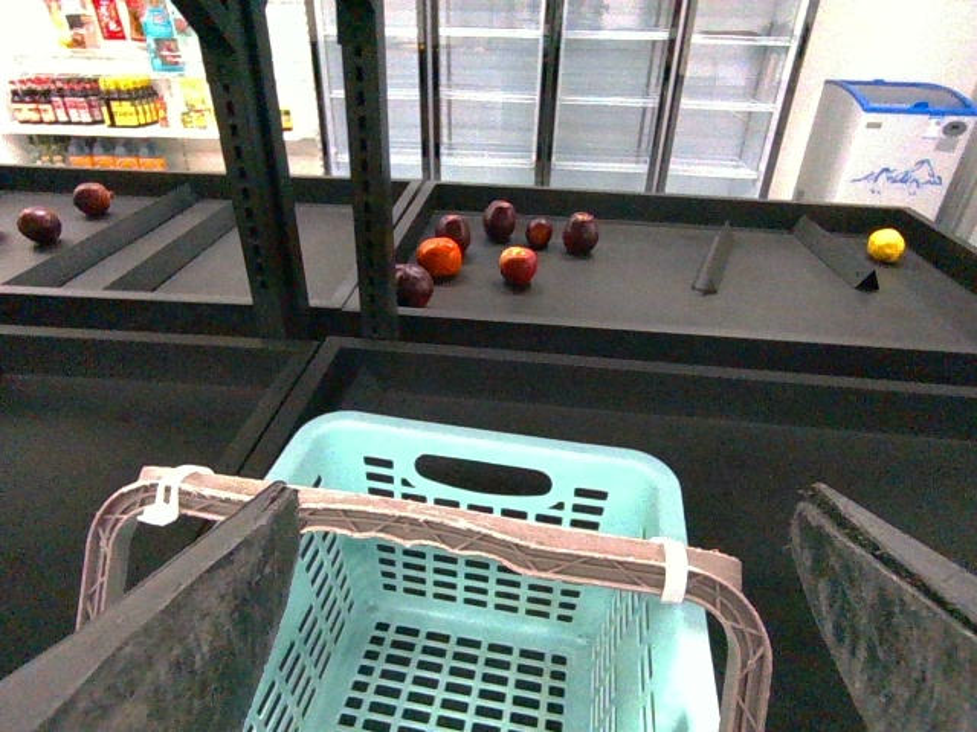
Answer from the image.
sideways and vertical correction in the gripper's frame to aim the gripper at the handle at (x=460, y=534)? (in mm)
21 mm to the left / 120 mm down

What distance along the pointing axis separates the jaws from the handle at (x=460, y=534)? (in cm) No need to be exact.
11 cm

